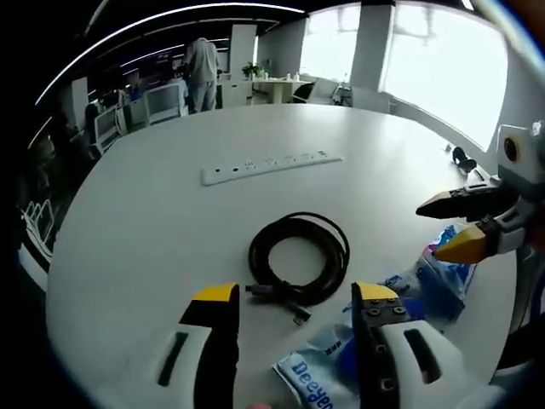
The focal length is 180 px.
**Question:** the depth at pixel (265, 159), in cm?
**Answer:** 34.9 cm.

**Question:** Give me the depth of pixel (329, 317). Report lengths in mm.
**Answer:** 146 mm.

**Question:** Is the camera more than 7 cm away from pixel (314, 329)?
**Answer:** Yes.

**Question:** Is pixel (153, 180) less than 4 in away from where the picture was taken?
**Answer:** No.

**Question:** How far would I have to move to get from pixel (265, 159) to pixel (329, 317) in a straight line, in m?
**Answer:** 0.298 m.

